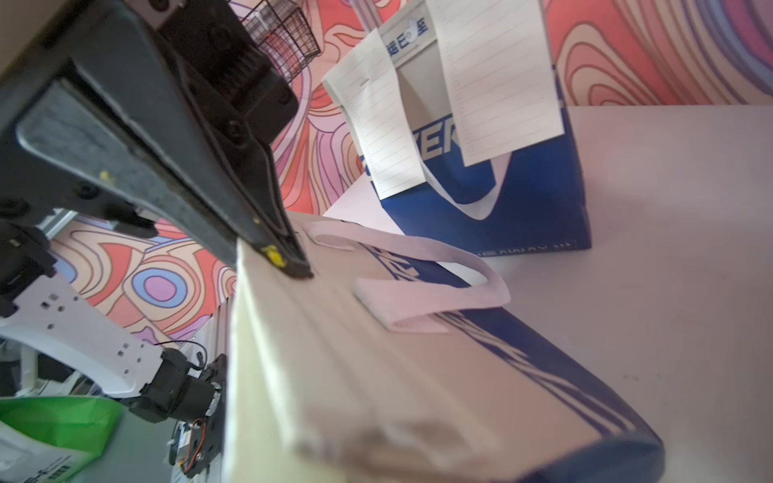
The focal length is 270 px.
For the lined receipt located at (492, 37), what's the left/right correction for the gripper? Roughly 0.089 meters right for the lined receipt located at (492, 37).
